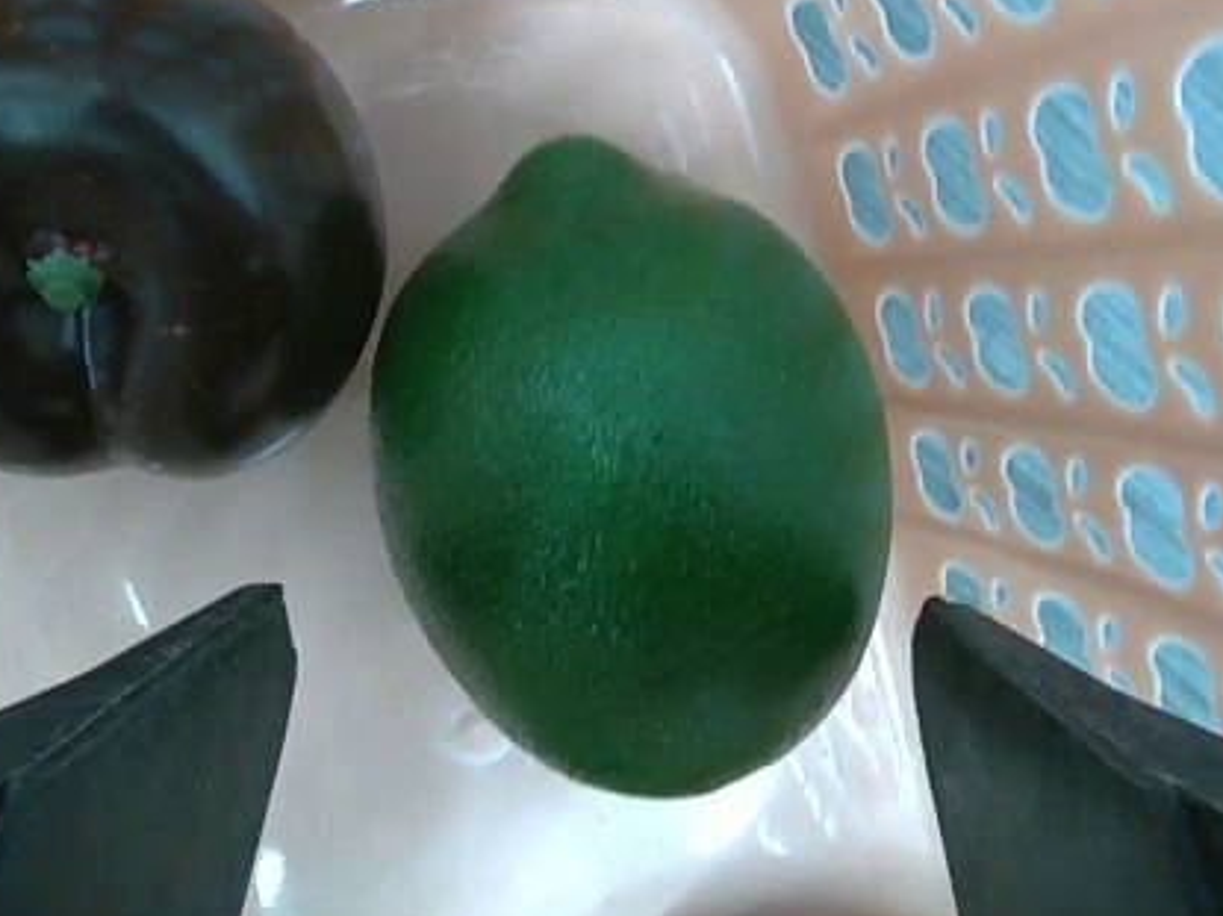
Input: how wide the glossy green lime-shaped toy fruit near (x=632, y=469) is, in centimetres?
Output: 7.4 cm
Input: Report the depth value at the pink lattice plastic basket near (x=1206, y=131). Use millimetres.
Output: 106 mm
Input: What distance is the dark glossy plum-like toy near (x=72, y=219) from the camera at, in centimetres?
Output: 12.3 cm
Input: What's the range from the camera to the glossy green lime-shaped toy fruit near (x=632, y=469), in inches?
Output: 5.0 in
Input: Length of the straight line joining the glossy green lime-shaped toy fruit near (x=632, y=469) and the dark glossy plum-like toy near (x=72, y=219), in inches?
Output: 2.6 in
